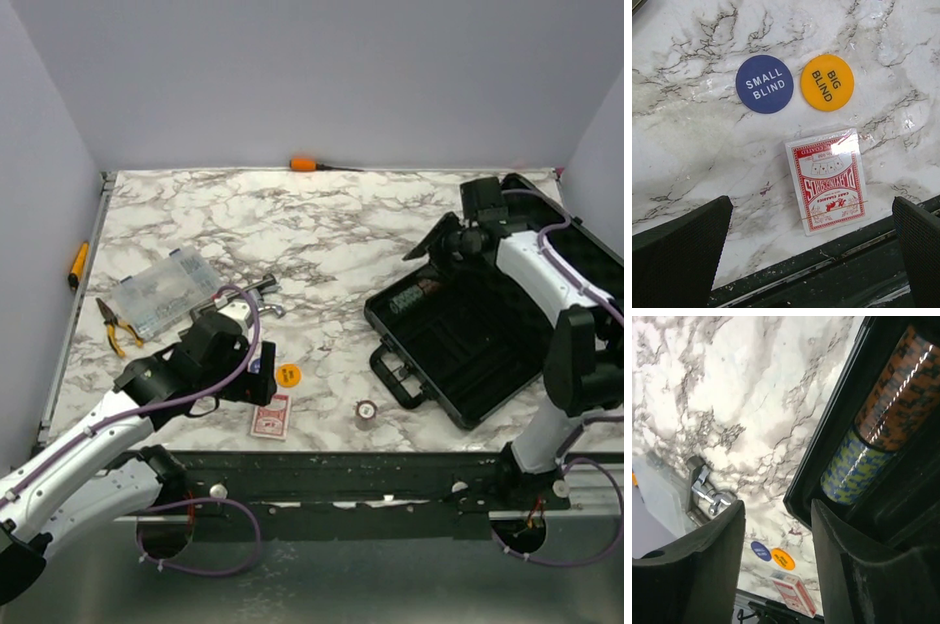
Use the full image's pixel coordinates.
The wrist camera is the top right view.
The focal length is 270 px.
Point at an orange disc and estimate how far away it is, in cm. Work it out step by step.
Pixel: (827, 82)
Edge pixels: (827, 54), (827, 110)
Span in pixels = 110 - 54 = 56 px
True span ≈ 4.8 cm
Distance = focal length · true span / span in pixels = 270 · 4.8 / 56 = 23.1 cm
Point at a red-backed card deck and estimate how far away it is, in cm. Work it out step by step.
Pixel: (826, 180)
Edge pixels: (820, 135), (840, 226)
Span in pixels = √((840 - 820)² + (226 - 135)²) = 93 px
True span ≈ 8.8 cm
Distance = focal length · true span / span in pixels = 270 · 8.8 / 93 = 25.5 cm
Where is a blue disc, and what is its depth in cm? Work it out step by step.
Pixel: (764, 84)
Edge pixels: (764, 55), (764, 113)
Span in pixels = 113 - 55 = 58 px
True span ≈ 4.8 cm
Distance = focal length · true span / span in pixels = 270 · 4.8 / 58 = 22.3 cm
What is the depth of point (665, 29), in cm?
20.4
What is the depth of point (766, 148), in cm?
24.1
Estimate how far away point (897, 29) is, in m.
0.246
